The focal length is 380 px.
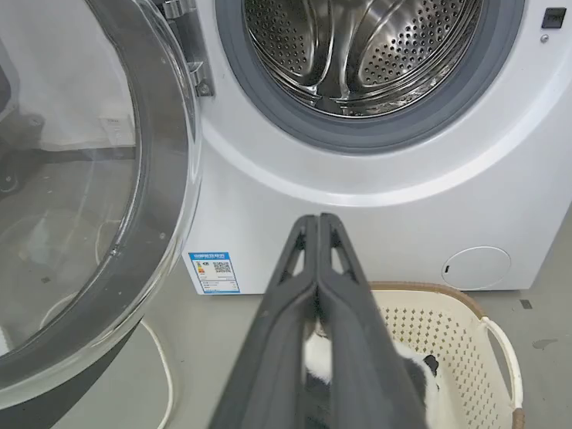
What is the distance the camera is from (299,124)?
495 millimetres

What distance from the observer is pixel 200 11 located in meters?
0.419

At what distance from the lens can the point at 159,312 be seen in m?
0.735

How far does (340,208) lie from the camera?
544mm

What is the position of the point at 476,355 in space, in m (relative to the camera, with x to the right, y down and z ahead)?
(0.249, 0.187, 0.474)

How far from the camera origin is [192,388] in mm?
615

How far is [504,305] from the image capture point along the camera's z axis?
64.8 cm

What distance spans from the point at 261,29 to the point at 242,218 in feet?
0.873

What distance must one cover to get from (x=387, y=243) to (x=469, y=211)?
133mm

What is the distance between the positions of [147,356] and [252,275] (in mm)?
224

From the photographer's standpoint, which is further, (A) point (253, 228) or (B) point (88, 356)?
(A) point (253, 228)

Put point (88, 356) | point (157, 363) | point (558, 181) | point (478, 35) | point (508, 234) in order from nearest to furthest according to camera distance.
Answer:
point (88, 356)
point (478, 35)
point (558, 181)
point (508, 234)
point (157, 363)

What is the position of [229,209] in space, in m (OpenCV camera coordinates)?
(-0.084, -0.007, 0.572)

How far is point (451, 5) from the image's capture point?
41.6cm

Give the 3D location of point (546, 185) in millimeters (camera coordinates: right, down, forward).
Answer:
(360, -40, 484)

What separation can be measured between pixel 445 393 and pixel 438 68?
0.451m

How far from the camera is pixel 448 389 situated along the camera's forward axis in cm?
52.5

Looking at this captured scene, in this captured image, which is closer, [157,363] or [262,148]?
[262,148]

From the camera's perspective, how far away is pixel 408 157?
0.503 metres

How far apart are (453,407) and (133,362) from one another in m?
0.514

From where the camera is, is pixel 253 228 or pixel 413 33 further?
pixel 253 228

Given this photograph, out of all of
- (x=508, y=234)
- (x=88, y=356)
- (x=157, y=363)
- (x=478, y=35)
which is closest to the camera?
(x=88, y=356)

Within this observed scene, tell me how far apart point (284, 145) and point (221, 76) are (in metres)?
0.118
